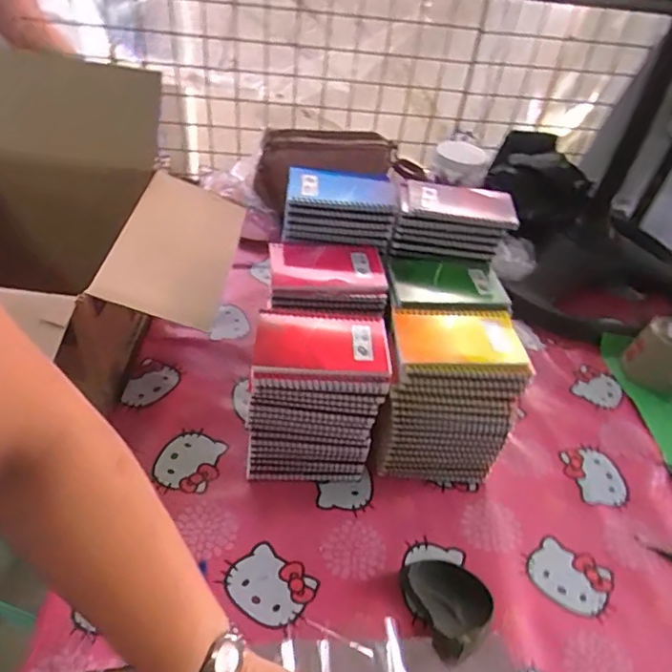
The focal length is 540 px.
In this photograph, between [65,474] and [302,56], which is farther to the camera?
[302,56]

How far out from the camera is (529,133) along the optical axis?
1098mm

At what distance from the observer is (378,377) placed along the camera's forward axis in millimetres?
519

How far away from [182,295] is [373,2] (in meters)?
0.68

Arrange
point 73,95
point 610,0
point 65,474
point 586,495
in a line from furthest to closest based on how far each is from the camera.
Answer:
point 610,0, point 73,95, point 586,495, point 65,474

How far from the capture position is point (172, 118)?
1.09 metres

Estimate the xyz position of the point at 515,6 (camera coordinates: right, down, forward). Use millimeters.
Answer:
(318, -583, 957)

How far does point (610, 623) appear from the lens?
1.787 feet

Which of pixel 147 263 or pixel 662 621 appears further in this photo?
pixel 147 263

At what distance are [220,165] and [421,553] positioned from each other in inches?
33.85

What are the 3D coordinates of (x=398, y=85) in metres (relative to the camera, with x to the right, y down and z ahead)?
(0.121, -0.486, 1.049)

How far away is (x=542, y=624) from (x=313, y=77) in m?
0.96

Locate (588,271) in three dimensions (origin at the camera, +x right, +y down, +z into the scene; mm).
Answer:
(448, -114, 961)

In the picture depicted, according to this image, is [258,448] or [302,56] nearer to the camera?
[258,448]

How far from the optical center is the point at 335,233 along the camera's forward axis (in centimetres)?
68.2

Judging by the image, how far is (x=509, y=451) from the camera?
679 millimetres

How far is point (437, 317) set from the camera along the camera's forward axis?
1.921 feet

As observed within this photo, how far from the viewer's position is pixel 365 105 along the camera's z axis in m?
1.07

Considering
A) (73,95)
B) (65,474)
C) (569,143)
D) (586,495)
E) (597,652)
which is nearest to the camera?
(65,474)

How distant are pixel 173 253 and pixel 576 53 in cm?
91.6

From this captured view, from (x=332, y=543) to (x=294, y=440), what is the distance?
0.12m

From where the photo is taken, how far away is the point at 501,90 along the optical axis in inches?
42.47

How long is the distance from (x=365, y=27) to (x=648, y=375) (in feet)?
2.58
